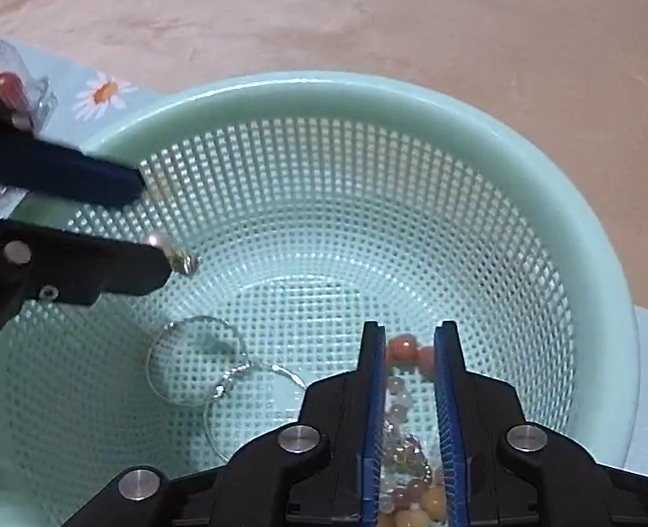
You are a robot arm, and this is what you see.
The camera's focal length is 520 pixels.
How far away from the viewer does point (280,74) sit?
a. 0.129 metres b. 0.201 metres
b
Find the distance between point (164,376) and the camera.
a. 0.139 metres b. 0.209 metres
b
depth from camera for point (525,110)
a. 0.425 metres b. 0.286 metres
b
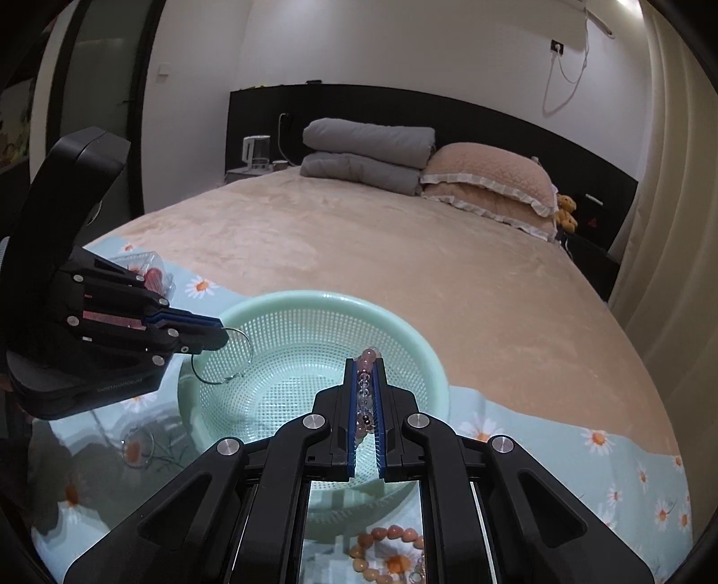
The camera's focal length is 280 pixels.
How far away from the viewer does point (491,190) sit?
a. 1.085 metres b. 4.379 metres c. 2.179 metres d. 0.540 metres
a
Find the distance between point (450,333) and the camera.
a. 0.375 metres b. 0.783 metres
a
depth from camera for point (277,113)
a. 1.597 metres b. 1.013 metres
a
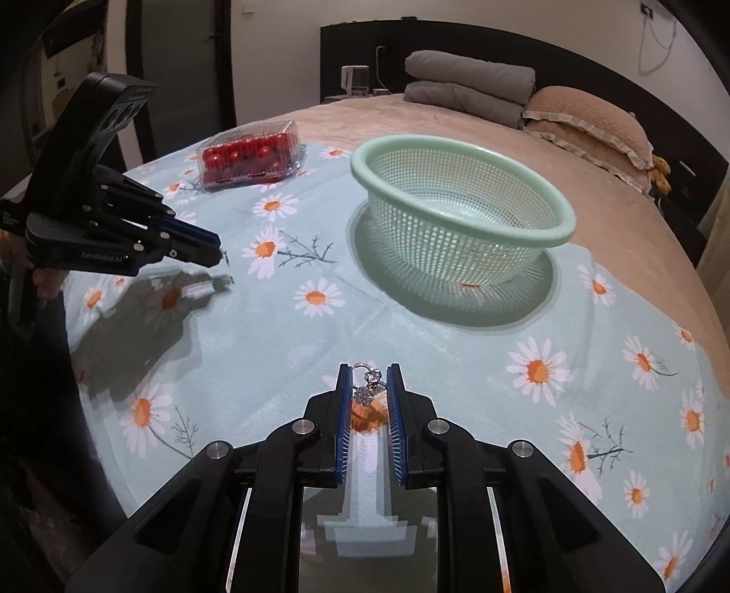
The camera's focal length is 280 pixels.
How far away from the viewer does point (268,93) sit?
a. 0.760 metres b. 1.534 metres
b
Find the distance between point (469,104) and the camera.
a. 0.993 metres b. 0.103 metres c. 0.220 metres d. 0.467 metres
a
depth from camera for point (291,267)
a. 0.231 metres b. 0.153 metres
a
